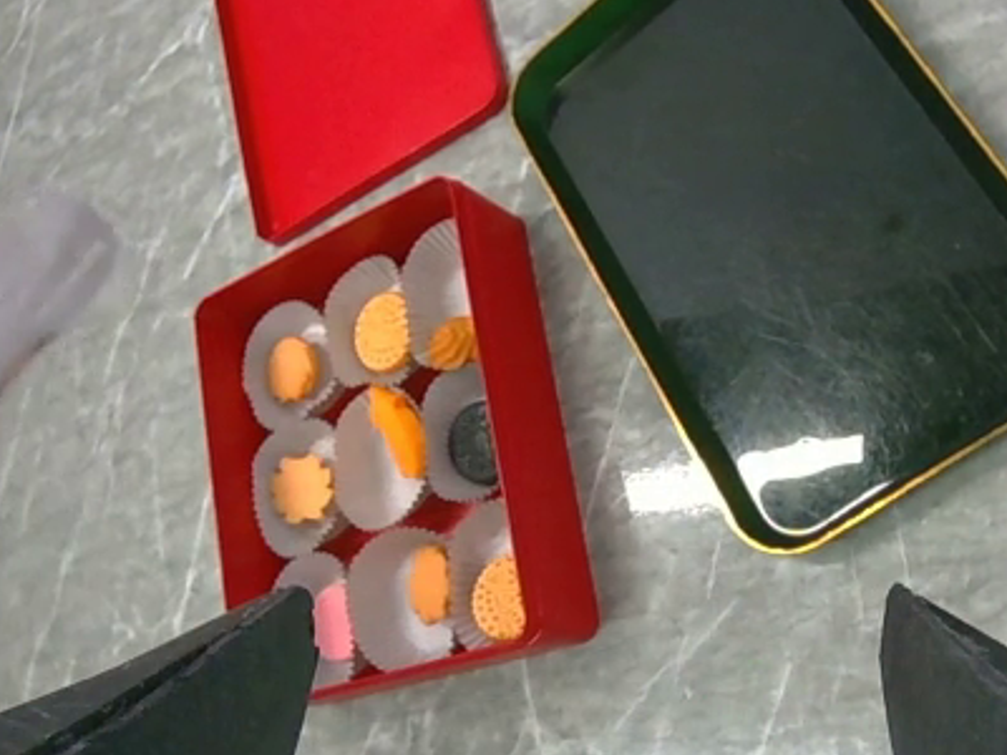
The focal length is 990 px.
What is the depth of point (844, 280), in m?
0.47
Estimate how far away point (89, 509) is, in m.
0.72
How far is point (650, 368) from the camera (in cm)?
49.2
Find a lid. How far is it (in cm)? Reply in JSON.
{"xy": [358, 31], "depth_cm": 63.6}
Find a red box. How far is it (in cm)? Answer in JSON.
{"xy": [524, 416], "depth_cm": 50.2}
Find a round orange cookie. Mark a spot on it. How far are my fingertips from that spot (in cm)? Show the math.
Where the fingertips would meet: at (590, 615), depth ≈ 14.9 cm
Round orange cookie: at (381, 323), depth ≈ 58.0 cm
Ahead = object depth − fingertip depth = 58.0 − 14.9 = 43.1 cm
Right of the fingertips ≈ -13.8 cm
Down from the fingertips ≈ -11.7 cm
Total distance = √(ahead² + right² + down²) = √(43.1² + (-13.8)² + (-11.7)²) = 46.7 cm
